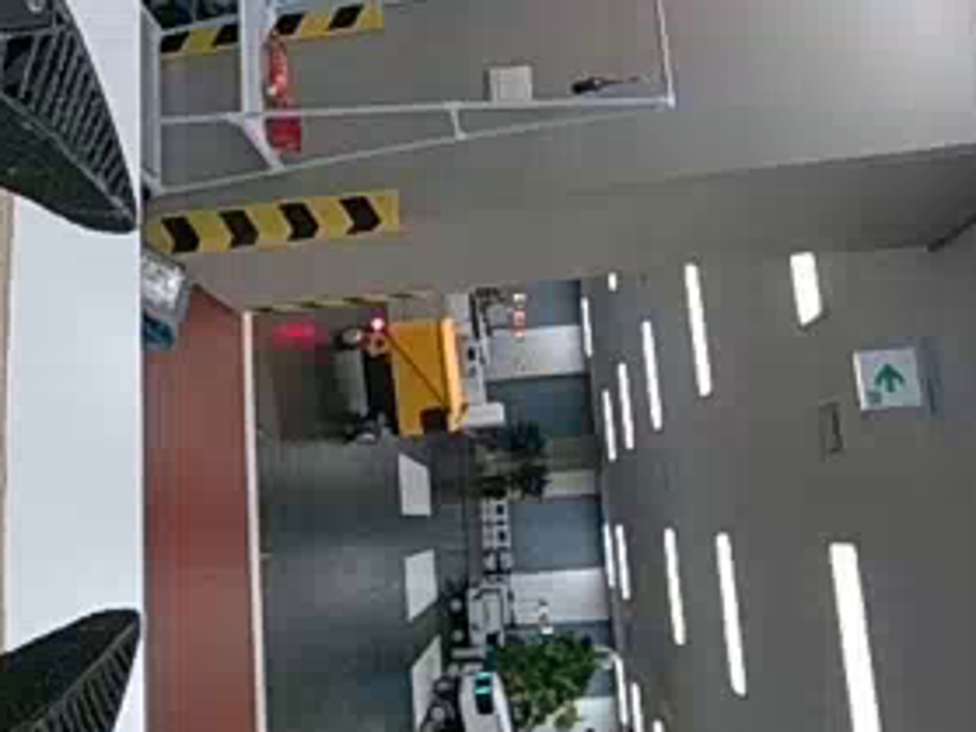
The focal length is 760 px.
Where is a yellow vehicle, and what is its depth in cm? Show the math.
Position in the image: (397, 373)
Edge pixels: (393, 325), (406, 436)
Size in pixels = √((406 - 393)² + (436 - 325)²) = 112 px
Real size ≈ 71.2 cm
Depth = focal length · real size / size in pixels = 760 · 71.2 / 112 = 483.1 cm
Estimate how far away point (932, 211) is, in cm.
248.9
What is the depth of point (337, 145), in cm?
227.3
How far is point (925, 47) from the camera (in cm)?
211.1
